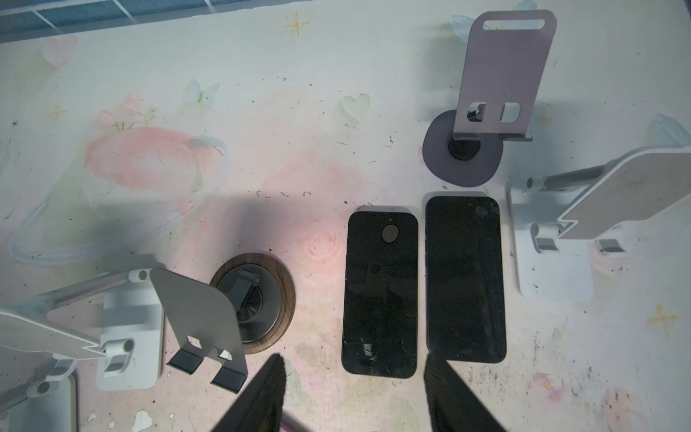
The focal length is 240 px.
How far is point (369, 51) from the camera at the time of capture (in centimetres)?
30.4

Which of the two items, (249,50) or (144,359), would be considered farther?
(249,50)

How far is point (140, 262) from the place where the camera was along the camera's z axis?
27.5 cm

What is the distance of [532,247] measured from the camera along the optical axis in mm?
239

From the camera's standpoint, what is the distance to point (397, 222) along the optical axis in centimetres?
25.5

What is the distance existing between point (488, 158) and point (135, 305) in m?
0.41

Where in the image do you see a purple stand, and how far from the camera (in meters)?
(501,75), 0.190 meters

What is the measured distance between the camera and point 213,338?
194 mm

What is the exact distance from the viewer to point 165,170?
29.5 centimetres

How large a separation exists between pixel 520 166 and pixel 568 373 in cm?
19.1

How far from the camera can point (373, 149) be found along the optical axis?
0.28 meters

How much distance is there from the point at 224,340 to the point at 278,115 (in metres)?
0.23

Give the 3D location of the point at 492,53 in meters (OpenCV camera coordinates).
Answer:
(0.110, -0.121, 0.185)

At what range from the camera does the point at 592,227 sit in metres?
0.19

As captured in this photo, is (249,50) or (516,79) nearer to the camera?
(516,79)

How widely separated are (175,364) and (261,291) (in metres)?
0.09

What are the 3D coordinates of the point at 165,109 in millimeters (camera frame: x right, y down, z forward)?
(-235, -137, 312)

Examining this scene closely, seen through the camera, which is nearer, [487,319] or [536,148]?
[487,319]
